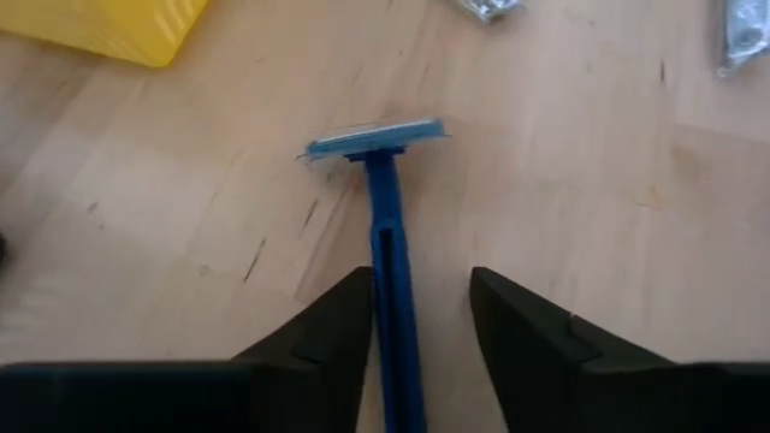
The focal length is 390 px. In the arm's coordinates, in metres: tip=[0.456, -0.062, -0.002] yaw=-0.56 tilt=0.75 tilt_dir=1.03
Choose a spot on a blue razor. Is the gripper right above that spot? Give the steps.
Blue razor: at (388, 229)
Where the gripper would land: (424, 288)
Gap right in the image ≈ -0.010 m
Gap up in the image ≈ 0.016 m
Image right, in the arm's axes = (cos(yaw), sin(yaw)) = (cos(-0.56), sin(-0.56)) = (0.847, -0.531)
Image up, in the arm's axes = (-sin(yaw), cos(yaw)) = (0.531, 0.847)
Move = gap right × image right + gap up × image up = -0.010 × (0.847, -0.531) + 0.016 × (0.531, 0.847) = (0.000, 0.019) m
Goal = tip + move = (0.456, -0.062) + (0.000, 0.019) = (0.456, -0.043) m
Distance to move = √(0.000² + 0.019²) = 0.019 m
Lined up (within 0.02 m)? 0.019 < 0.02, so yes
